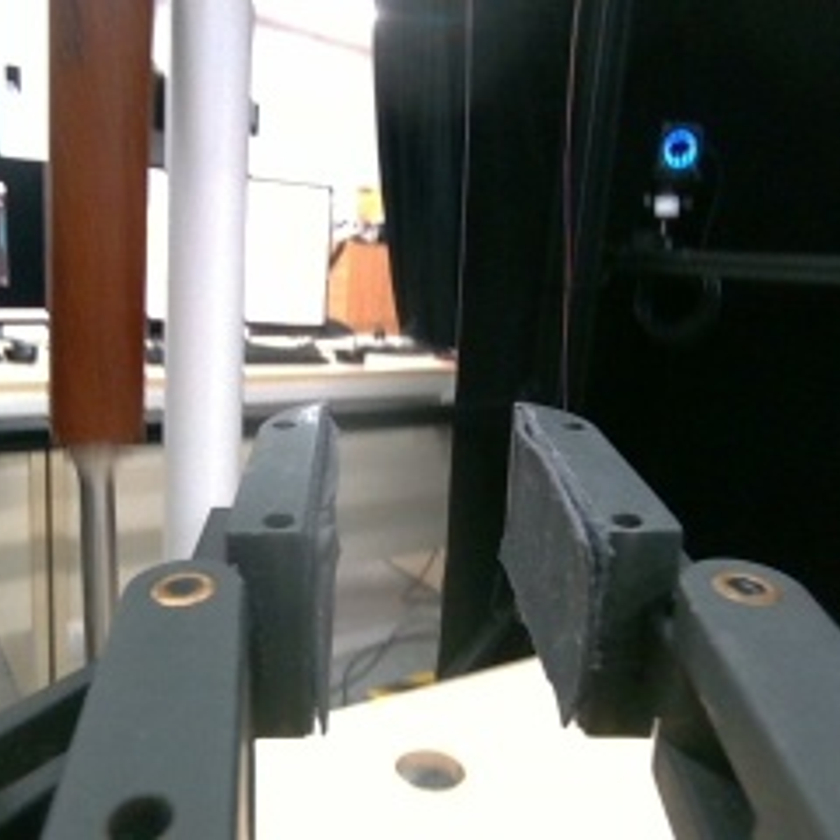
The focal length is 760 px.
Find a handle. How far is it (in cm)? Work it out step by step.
Location: (99, 211)
Opposite edges: (50, 224), (145, 224)
Span in the image = 145 − 50 = 95 px
True span ≈ 1.6 cm
Distance from the camera = focal length × true span / span in the image = 760 × 1.6 / 95 = 12.8 cm
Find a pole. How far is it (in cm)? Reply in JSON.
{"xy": [208, 264], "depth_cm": 16.4}
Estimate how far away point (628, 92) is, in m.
1.336
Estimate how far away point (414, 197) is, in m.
2.027
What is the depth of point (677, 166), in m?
1.275
